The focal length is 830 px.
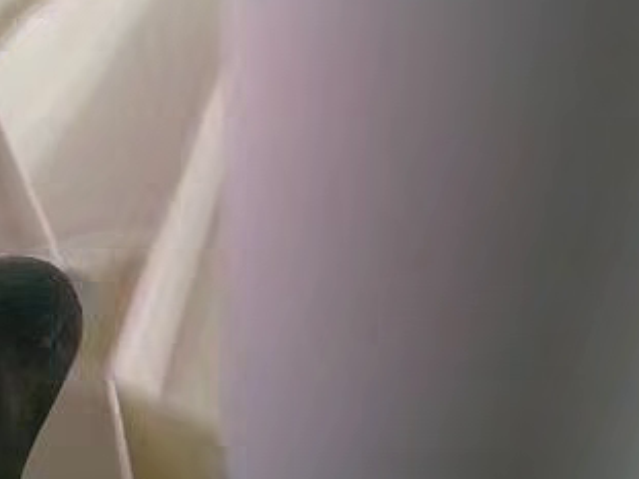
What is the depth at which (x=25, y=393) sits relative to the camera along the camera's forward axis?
3.12 inches

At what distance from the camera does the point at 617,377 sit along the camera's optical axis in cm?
5.8

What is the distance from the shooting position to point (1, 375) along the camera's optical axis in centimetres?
7.5

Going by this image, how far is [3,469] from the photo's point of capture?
7.5 centimetres

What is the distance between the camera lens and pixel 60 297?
9.1 centimetres

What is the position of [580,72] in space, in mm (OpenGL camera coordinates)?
(15, 10, -49)

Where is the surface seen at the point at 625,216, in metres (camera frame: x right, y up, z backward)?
(0.019, 0.001, -0.053)

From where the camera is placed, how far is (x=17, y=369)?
7.8 cm

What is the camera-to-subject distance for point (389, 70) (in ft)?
0.179

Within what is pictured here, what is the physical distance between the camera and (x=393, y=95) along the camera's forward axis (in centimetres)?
5.5

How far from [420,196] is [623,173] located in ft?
0.041

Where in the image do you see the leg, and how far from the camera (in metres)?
(494, 177), 0.053 metres
